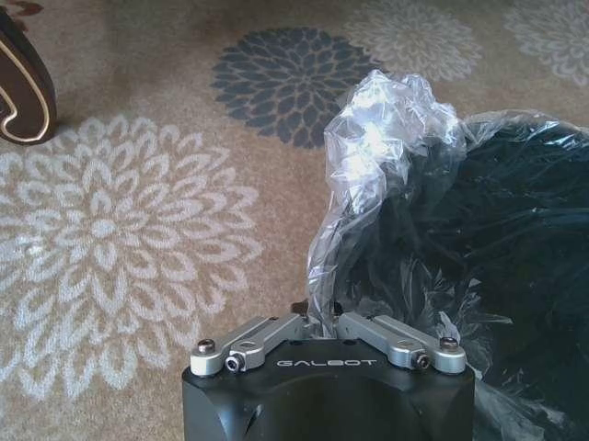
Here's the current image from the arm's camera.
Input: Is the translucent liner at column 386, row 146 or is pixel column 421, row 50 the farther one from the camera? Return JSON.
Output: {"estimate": "pixel column 421, row 50"}
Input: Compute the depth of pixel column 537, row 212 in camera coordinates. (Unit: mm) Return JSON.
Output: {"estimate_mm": 224}
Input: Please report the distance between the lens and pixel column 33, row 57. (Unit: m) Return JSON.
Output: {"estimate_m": 0.500}
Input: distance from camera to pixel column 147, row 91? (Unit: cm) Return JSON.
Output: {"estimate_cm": 66.7}
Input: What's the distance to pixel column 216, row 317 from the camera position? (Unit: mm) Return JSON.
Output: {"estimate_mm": 472}
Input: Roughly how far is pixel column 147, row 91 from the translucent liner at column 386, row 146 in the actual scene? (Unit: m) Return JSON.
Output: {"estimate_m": 0.619}
